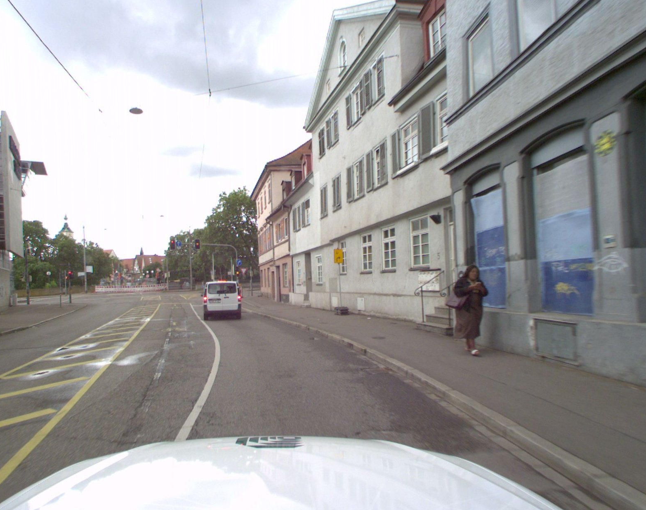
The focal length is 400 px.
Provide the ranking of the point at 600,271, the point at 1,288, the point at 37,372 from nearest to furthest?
1. the point at 600,271
2. the point at 37,372
3. the point at 1,288

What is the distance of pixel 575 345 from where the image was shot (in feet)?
19.7

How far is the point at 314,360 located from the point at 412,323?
6.10 metres

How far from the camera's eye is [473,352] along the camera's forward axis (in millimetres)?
7624

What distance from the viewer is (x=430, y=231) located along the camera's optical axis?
1279 centimetres

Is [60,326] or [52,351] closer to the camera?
[52,351]

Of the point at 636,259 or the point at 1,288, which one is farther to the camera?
the point at 1,288

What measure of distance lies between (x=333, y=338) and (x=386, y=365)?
3.74 metres

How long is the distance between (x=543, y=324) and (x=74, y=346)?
1110 cm

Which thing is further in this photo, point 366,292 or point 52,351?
point 366,292

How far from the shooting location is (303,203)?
25372 millimetres

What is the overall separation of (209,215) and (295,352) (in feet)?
194

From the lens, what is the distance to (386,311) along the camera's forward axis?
15.3 m

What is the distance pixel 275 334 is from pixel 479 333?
248 inches

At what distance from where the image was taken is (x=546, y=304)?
7.02m

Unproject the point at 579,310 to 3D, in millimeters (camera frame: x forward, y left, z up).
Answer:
(6311, -3585, -805)

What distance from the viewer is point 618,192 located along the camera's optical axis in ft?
18.0

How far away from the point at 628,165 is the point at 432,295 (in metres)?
7.52

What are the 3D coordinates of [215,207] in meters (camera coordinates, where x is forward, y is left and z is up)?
(64.08, 17.86, 7.69)

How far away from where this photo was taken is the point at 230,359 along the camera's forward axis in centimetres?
813

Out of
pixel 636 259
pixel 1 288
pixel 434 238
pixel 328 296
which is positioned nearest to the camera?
pixel 636 259

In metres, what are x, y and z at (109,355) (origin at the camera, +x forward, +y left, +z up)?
(8.94, 5.23, -2.40)

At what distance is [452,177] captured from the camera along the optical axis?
31.8ft
